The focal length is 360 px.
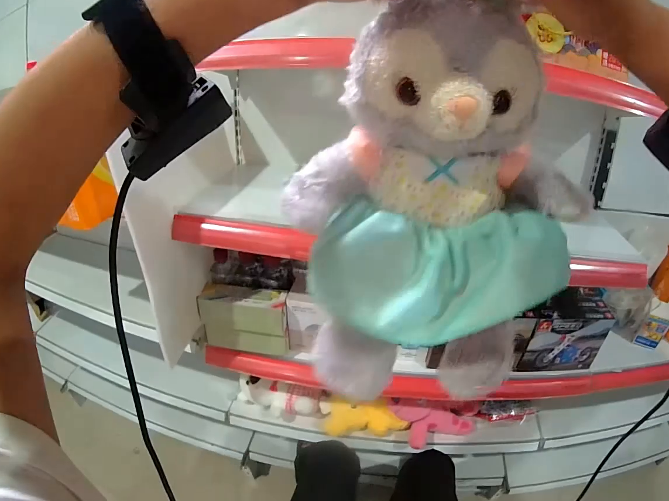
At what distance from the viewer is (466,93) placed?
0.172 metres

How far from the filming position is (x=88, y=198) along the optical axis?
545 millimetres

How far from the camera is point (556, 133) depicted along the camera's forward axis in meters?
0.690

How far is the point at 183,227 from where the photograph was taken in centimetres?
58.7

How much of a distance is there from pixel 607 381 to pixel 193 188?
1.035 metres

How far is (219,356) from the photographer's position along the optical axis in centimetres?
75.5

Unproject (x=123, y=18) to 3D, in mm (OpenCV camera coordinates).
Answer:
(-89, -93, 106)

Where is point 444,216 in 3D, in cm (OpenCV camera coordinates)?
(7.6, -2.2, 23.9)

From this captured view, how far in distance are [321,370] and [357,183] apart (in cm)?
14.8

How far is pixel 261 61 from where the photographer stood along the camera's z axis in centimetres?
71.5

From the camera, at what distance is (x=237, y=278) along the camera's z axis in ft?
2.418

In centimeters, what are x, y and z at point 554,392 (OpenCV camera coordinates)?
(49.2, 33.8, 66.2)

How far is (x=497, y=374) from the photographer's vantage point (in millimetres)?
269

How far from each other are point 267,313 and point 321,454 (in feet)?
1.018

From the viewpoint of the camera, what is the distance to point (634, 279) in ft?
1.617
